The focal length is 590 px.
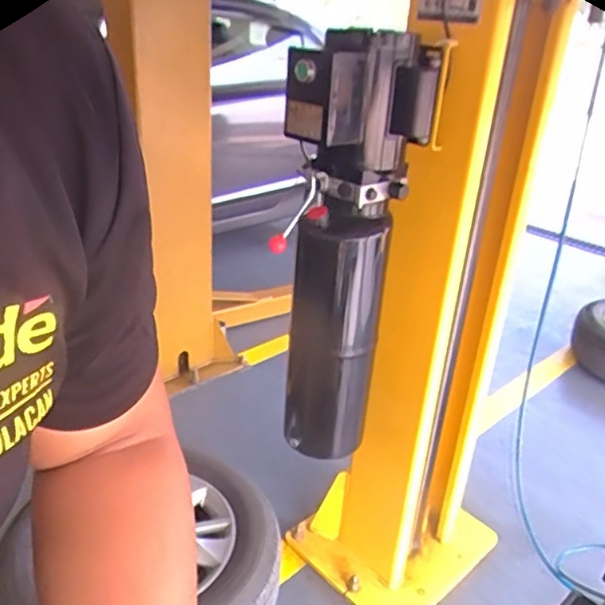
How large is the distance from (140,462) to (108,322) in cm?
14.1

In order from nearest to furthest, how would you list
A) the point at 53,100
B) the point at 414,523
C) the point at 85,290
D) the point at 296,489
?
the point at 53,100 < the point at 85,290 < the point at 414,523 < the point at 296,489

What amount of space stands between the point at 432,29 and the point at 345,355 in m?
0.625

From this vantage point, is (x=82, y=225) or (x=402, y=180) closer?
(x=82, y=225)

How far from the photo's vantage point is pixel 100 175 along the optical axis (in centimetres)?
24.4

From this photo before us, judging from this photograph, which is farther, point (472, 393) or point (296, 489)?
point (296, 489)

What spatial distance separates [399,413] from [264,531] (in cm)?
44.1

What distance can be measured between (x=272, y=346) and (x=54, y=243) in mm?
2165

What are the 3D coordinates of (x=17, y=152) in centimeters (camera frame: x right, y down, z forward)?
(-10.1, -5.3, 20.9)

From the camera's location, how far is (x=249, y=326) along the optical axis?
8.069ft

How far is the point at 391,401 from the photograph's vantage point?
1497 millimetres

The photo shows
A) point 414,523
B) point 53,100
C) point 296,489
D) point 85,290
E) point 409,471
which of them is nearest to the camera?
point 53,100

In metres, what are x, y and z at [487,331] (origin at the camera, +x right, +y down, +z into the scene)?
(0.486, 0.077, 1.542)

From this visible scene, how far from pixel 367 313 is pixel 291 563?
31.69 inches

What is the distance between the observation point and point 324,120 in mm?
939

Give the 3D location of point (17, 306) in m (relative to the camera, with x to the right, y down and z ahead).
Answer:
(-0.102, 0.002, 0.209)

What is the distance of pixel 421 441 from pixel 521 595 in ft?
1.530

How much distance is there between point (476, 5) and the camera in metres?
1.044

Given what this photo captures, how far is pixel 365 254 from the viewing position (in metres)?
1.090

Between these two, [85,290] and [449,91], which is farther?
[449,91]

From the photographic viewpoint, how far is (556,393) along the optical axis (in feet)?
7.492

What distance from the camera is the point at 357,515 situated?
1567 millimetres

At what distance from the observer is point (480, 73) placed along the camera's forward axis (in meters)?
1.015
